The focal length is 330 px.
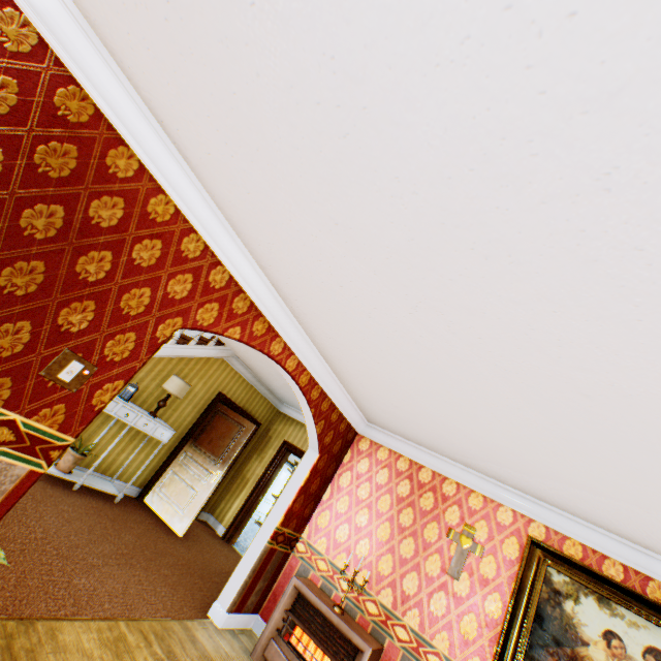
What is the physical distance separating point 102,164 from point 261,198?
3.39 feet

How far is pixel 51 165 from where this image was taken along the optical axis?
1968mm

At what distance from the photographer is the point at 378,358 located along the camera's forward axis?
10.9ft

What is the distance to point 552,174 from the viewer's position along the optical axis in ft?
3.99

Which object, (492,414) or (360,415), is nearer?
(492,414)

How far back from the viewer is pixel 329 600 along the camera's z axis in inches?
165

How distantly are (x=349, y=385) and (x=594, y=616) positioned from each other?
346 cm

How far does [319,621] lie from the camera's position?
389 centimetres

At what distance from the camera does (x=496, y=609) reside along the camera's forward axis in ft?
12.1

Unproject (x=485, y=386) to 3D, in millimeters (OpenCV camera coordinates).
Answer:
(1242, 450, 2641)

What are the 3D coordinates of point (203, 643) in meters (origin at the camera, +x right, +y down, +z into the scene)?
(-1.35, 3.35, 3.54)

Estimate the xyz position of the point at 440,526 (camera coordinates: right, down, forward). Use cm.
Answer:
(146, 260, 438)

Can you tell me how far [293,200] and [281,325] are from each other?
1.74m

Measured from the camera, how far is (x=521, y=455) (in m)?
3.32

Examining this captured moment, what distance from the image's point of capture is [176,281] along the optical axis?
2.69m

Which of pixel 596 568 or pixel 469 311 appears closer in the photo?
pixel 469 311

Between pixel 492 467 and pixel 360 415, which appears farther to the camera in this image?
pixel 360 415

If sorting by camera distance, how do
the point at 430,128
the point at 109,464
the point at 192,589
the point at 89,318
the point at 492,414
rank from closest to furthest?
the point at 430,128, the point at 89,318, the point at 492,414, the point at 192,589, the point at 109,464

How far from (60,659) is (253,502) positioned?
547cm

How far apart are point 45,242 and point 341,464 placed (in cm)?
477

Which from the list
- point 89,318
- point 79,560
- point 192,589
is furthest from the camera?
point 192,589

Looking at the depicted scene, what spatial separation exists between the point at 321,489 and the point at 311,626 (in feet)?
5.28

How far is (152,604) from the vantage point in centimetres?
360
